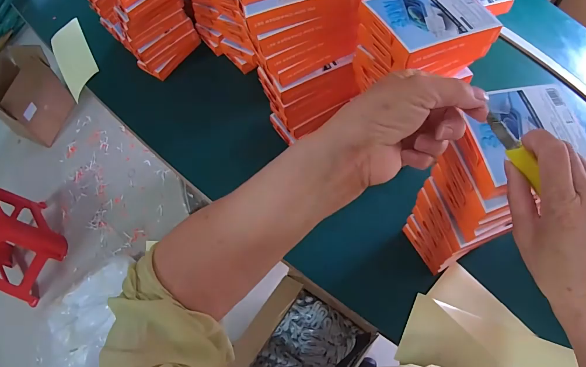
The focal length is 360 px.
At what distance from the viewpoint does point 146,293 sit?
245mm

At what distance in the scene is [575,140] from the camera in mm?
254

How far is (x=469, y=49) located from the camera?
1.133 ft

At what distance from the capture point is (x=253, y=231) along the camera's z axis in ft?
0.803

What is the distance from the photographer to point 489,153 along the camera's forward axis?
261 mm

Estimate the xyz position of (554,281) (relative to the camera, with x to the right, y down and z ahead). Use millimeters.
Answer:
(169, 61, 181)

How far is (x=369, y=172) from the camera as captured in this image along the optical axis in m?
0.232

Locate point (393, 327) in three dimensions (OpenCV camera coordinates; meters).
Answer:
(0.152, 0.225, 0.511)

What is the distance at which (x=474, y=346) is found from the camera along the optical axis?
471 millimetres

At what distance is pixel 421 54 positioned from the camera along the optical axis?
31.7 centimetres

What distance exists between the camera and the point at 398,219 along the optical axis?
566mm

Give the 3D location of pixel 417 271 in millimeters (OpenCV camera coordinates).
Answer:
(194, 138, 528)
